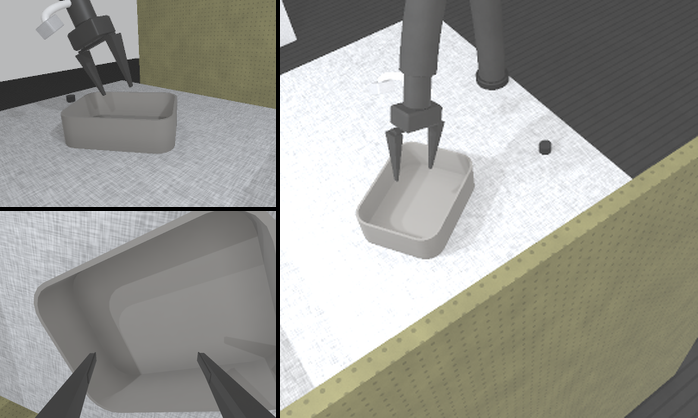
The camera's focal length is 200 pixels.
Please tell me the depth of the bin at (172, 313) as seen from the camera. 25.6 cm
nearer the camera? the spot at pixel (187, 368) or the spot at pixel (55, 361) The spot at pixel (187, 368)
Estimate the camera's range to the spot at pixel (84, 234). 25.2 cm
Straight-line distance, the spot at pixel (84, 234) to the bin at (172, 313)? 14.8 cm
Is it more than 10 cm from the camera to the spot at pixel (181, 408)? Yes
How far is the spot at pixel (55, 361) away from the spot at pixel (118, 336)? 16.3 cm
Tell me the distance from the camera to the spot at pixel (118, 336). 30.3 cm
